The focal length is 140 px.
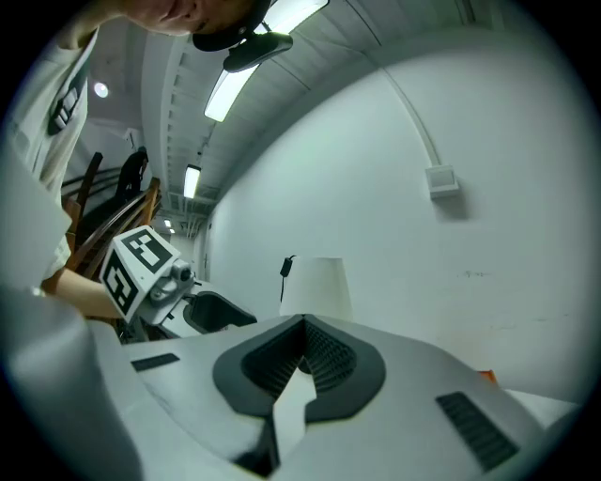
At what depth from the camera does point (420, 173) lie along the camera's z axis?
13.75 inches

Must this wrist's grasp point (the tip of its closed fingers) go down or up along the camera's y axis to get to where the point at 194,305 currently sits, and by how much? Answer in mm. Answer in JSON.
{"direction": "down", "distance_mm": 28}

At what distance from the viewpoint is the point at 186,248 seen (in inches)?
140.73

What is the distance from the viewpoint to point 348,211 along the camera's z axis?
539mm

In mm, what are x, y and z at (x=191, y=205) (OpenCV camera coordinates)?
(-2593, -905, 2762)

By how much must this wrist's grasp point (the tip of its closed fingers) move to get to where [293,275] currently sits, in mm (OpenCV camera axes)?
(-17, 34, 275)

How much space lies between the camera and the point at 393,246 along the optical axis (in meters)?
0.405

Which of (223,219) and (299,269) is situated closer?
(299,269)

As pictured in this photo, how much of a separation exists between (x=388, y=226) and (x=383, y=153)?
289mm

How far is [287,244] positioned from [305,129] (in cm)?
80.0

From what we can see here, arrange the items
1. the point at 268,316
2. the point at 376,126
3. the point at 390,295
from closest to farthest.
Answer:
the point at 390,295 < the point at 376,126 < the point at 268,316

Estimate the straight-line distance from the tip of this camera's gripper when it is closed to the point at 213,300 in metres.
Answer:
0.146

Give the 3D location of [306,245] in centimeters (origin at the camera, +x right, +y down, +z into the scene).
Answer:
(2.2, 0.9, 68.8)

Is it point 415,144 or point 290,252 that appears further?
point 290,252

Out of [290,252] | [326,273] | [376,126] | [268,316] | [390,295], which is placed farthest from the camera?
[268,316]

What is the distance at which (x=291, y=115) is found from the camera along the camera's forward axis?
1.001 m

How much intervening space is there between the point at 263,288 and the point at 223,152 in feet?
6.399

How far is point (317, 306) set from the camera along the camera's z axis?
321 mm

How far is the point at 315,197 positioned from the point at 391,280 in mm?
497

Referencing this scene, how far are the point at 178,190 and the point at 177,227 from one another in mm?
1690

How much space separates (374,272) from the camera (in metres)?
0.442

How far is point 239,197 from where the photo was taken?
1507 millimetres

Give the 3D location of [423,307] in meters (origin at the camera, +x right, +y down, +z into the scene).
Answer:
(0.348, 0.184, 0.315)

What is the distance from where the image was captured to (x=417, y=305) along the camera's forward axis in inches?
12.94

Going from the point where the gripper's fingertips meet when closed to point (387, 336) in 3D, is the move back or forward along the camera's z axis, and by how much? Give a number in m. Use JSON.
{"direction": "back", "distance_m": 0.040}

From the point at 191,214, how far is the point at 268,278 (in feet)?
11.361

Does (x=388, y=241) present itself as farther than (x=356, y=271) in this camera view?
No
